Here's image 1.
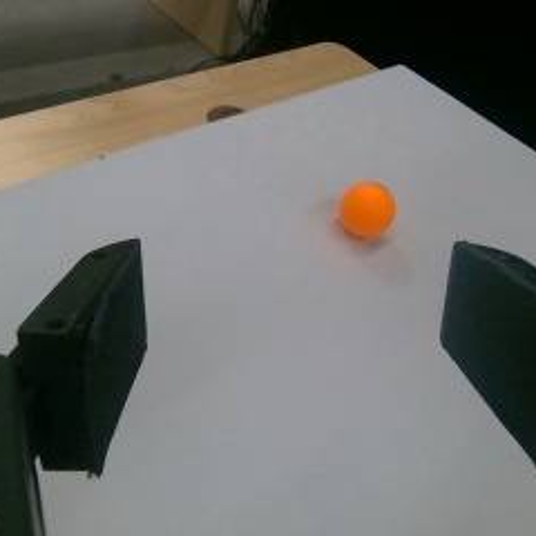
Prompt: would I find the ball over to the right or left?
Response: Right.

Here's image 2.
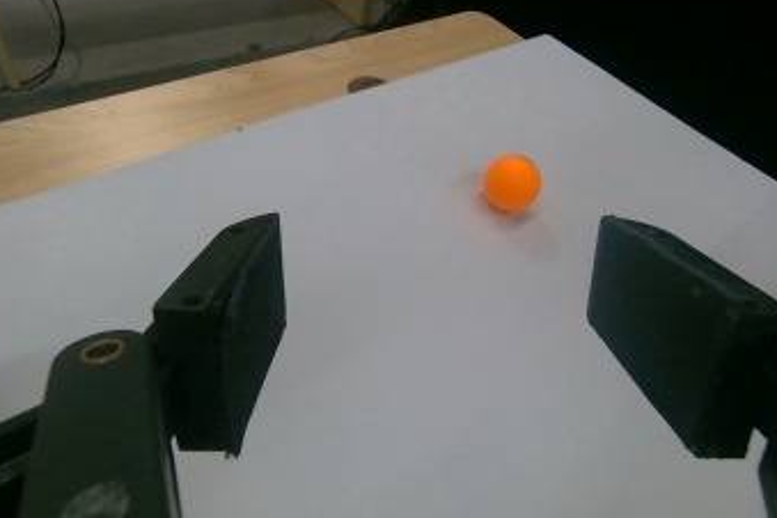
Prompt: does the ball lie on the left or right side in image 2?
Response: Right.

